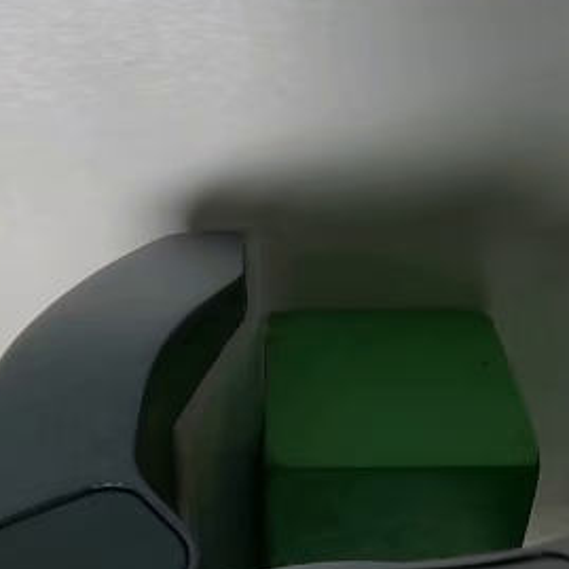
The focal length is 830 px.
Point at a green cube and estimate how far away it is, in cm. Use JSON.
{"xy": [398, 434], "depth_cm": 11.1}
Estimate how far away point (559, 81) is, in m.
0.112
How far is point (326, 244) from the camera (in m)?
0.130
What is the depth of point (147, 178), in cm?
12.5
